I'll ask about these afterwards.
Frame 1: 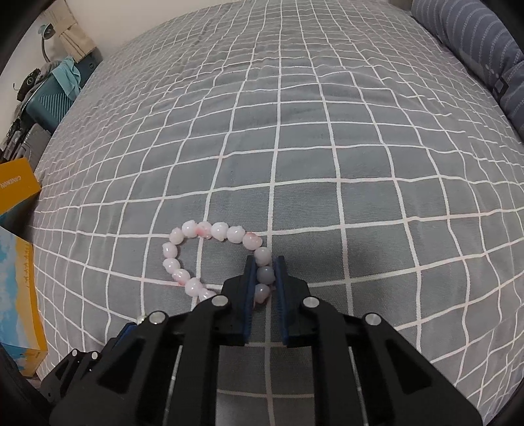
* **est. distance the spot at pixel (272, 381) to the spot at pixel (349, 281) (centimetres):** 8
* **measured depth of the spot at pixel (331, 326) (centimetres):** 6
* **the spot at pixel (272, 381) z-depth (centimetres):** 9
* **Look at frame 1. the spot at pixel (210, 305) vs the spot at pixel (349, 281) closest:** spot at pixel (210, 305)
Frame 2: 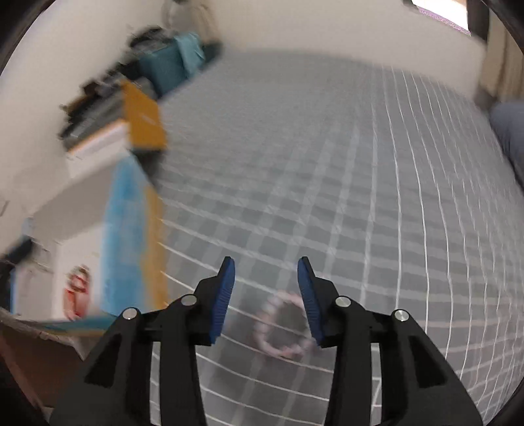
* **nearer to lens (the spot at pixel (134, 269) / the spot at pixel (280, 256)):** spot at pixel (134, 269)
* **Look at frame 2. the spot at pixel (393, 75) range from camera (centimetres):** 61
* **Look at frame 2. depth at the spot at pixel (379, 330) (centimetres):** 6
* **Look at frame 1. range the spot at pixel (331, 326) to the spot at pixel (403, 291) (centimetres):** 8
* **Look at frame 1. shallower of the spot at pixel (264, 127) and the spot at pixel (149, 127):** spot at pixel (264, 127)
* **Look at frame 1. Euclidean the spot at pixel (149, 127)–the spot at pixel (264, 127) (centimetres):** 17
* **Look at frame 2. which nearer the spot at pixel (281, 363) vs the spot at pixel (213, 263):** spot at pixel (281, 363)
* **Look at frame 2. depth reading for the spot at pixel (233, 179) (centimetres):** 35
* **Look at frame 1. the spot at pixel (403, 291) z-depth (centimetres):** 10
